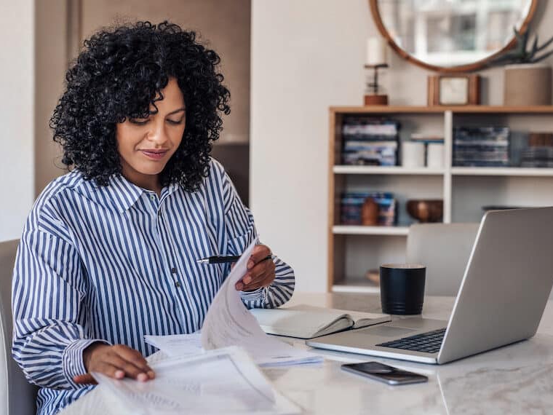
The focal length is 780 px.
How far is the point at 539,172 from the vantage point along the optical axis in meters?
3.03

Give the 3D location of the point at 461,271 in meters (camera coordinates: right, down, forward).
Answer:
(0.49, 0.17, 2.08)

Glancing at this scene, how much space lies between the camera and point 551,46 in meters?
3.26

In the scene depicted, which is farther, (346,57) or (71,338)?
(346,57)

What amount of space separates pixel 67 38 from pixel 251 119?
147 cm

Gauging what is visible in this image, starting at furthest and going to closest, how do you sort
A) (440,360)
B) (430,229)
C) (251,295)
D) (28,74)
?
(28,74) > (430,229) > (251,295) > (440,360)

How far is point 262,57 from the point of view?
3.49m

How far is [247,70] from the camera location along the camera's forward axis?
4.47 meters

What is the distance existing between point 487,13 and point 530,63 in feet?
0.94

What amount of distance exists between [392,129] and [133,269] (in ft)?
6.52

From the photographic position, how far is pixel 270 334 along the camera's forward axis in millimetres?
1315

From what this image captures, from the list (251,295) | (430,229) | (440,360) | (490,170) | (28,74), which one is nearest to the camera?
(440,360)

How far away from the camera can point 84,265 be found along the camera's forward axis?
1300 millimetres

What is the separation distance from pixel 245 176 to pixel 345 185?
118 cm

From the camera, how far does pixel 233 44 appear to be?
4492 millimetres

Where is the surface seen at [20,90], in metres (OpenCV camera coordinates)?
(-1.25, -0.57, 3.78)

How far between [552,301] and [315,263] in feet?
5.81

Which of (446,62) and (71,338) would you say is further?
(446,62)

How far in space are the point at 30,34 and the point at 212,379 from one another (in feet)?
10.6

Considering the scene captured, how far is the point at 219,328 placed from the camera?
1.10 m

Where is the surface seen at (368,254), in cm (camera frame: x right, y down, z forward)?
(41, 21, 345)

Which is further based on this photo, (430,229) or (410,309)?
(430,229)

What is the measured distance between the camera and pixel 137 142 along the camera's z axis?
1379 mm
